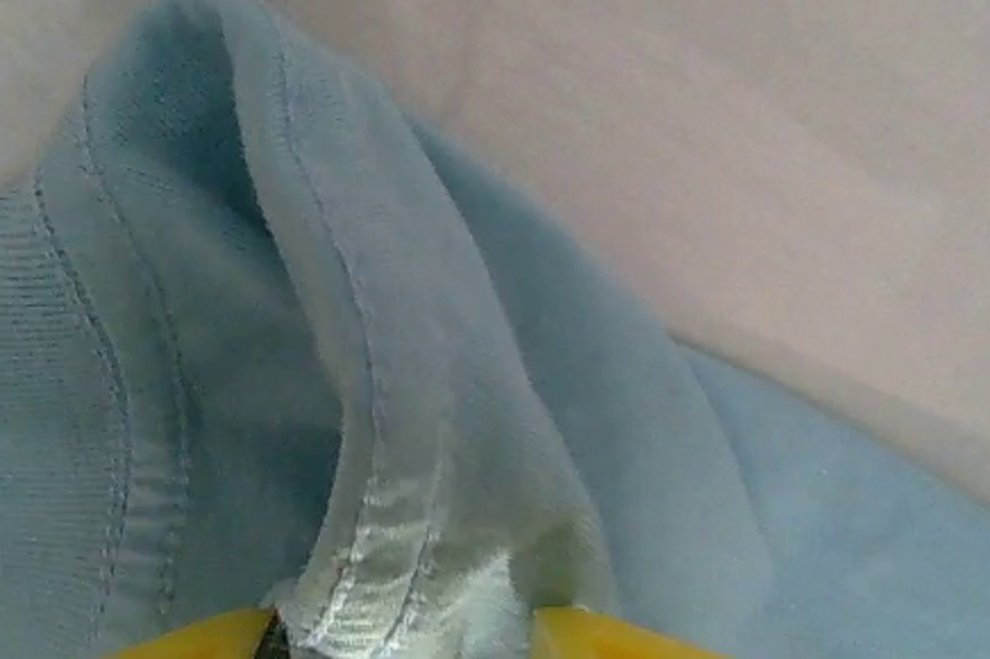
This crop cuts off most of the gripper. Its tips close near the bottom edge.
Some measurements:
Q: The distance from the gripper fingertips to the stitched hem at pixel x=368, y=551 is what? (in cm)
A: Roughly 1.6 centimeters.
